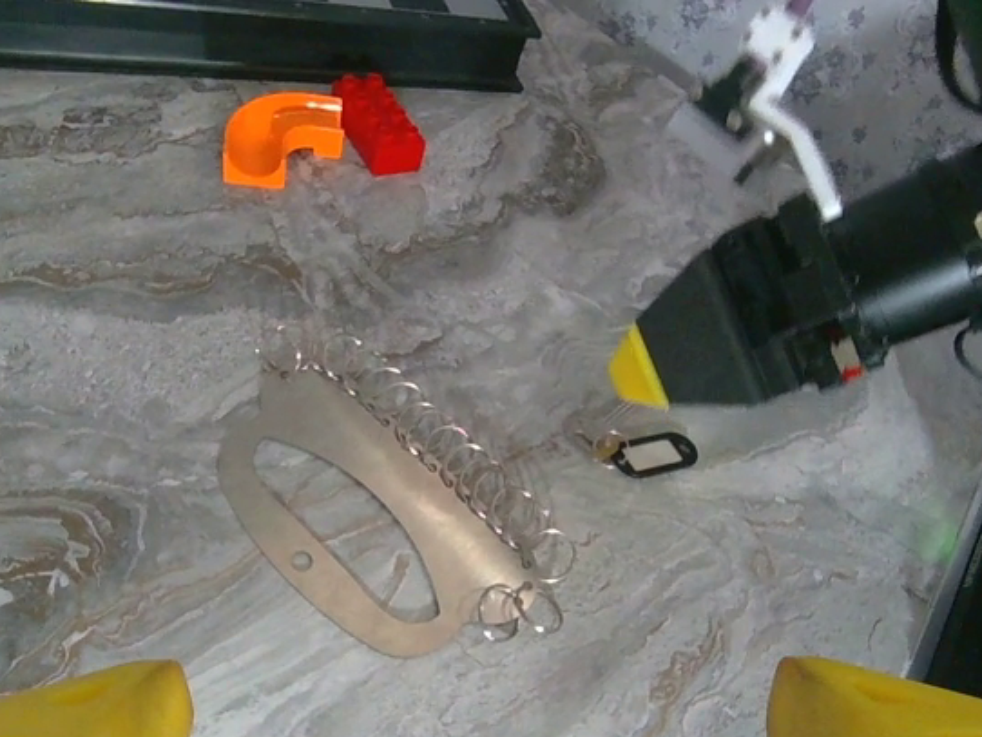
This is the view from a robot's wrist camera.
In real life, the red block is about 7 centimeters long.
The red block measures 4 centimeters across.
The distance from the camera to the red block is 40 centimeters.
